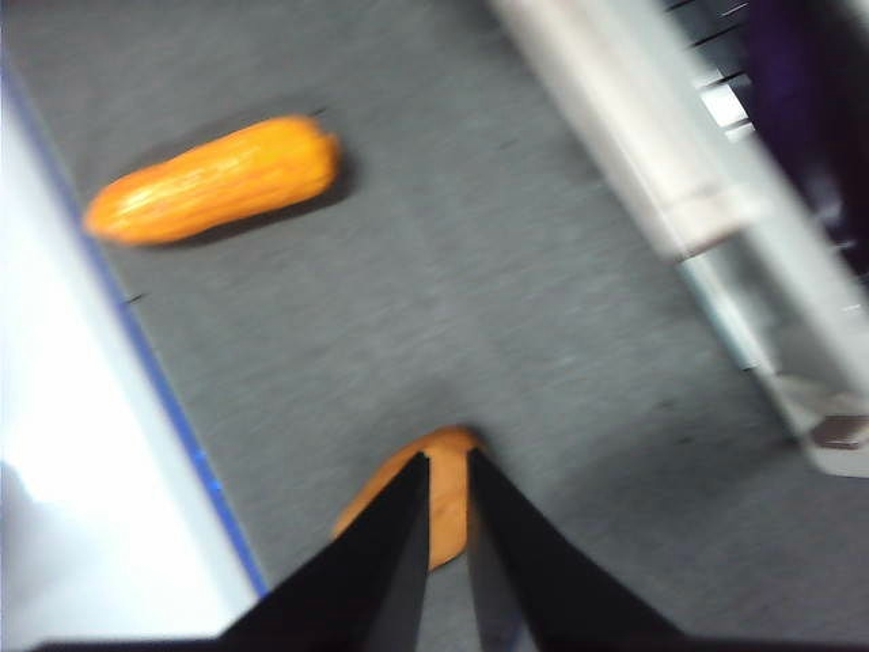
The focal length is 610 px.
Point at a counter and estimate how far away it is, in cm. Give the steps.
Pixel: (448, 300)
Endpoints: (227, 493), (607, 188)
Apparent size = sqrt((607 - 227)^2 + (493 - 188)^2) = 487 px
Real size ≈ 29.4 cm
Depth = focal length * real size / apparent size = 610 * 29.4 / 487 = 36.8 cm
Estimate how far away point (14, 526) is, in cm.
31.9
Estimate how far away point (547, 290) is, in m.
0.379
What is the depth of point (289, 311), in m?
0.356
